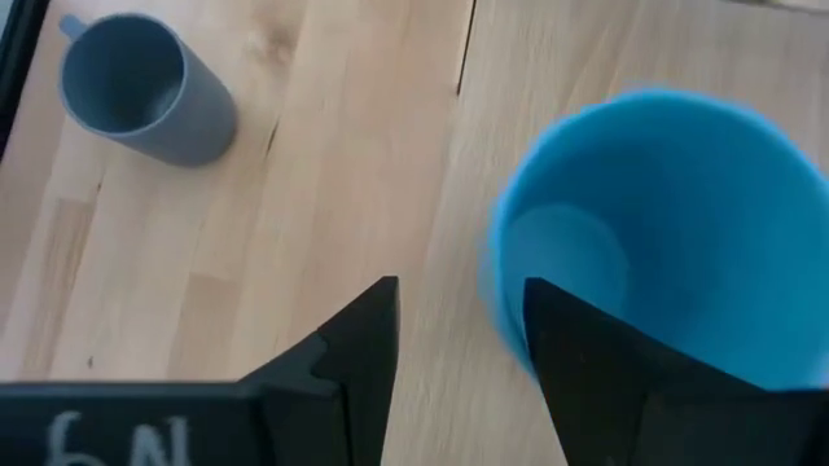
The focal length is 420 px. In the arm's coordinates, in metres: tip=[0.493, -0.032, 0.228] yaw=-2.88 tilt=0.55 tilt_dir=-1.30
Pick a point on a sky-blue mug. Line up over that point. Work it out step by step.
Sky-blue mug: pixel (648, 233)
Spot straight below the gripper: (440, 307)
Gap right in the picture ≈ 0.083 m
Gap up in the picture ≈ 0.029 m
Picture right, in the arm's axes = (cos(yaw), sin(yaw)) = (cos(-2.88), sin(-2.88)) = (-0.966, -0.259)
Picture up, in the arm's axes = (-sin(yaw), cos(yaw)) = (0.259, -0.966)
Move = gap right × picture right + gap up × picture up = 0.083 × (-0.966, -0.259) + 0.029 × (0.259, -0.966) = (-0.073, -0.050) m
Goal = tip + move = (0.493, -0.032) + (-0.073, -0.050) = (0.420, -0.082) m
Length of the move = √((-0.073)² + (-0.050)²) = 0.088 m
Lined up before moving (within 0.02 m)? 0.088 ≥ 0.02, so no
